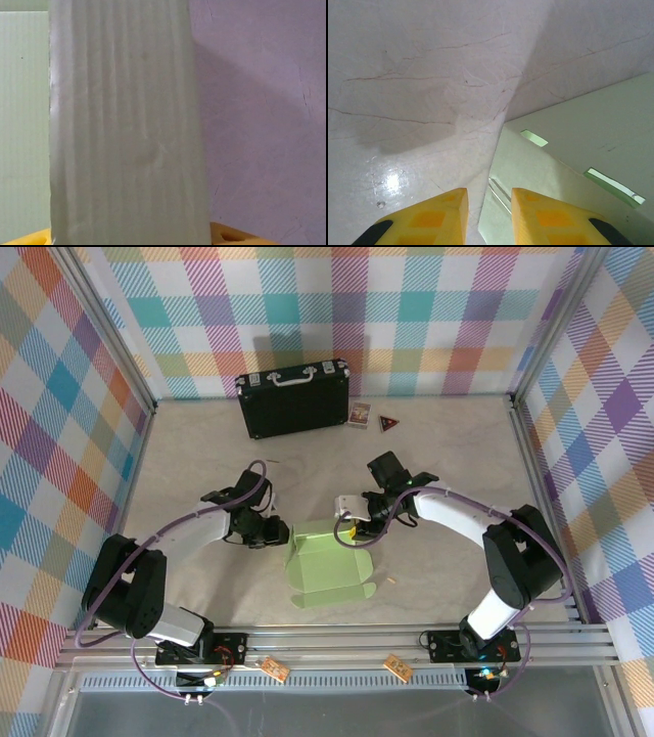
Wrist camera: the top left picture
Operator: Say the depth of the box @ (x=125, y=99). Reply in plain English.
Robot: I'd say 0.076 m.
Operator: Which of point (x=313, y=151) and point (x=55, y=191) is at the greater distance from the camera? Reply in plain English.
Robot: Probably point (x=313, y=151).
Operator: Compare the depth of point (x=94, y=133) and point (x=259, y=194); which is closer to the camera? Reply in plain English.
Robot: Point (x=94, y=133).
Operator: In this image, which is closer: point (x=39, y=82) or point (x=297, y=37)? Reply in plain English.
Robot: Point (x=39, y=82) is the nearer one.
Operator: Can you measure point (x=55, y=191) to the box @ (x=125, y=99)? Reply in plain English.
Robot: 0.028 m or so.
